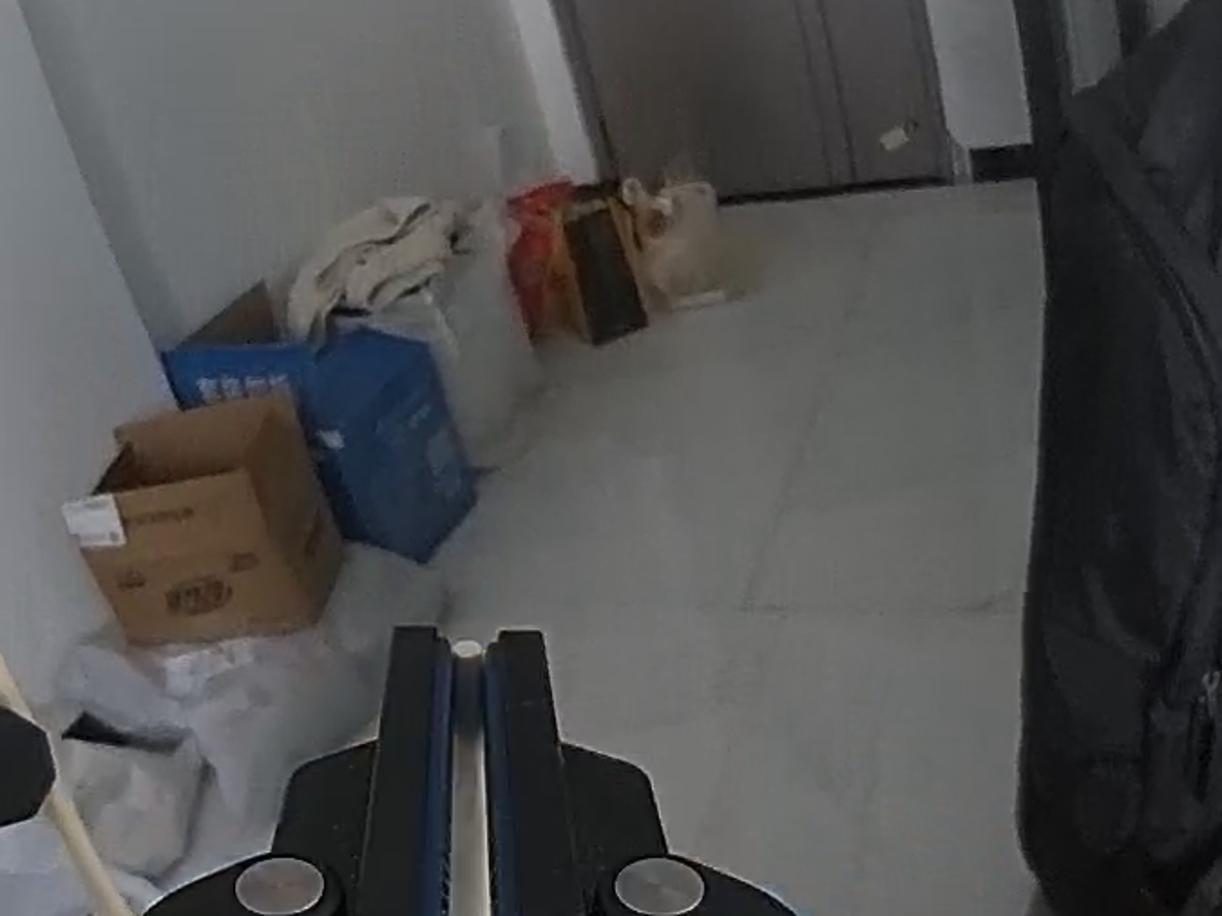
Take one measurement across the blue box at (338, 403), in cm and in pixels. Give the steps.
Real size: about 46.2 cm
Endpoints: (223, 312), (469, 508)
Size in the image = sqrt((469 - 223)^2 + (508 - 312)^2) = 315 px
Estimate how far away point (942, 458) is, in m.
1.422
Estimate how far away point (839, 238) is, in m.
2.202
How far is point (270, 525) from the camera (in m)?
1.234
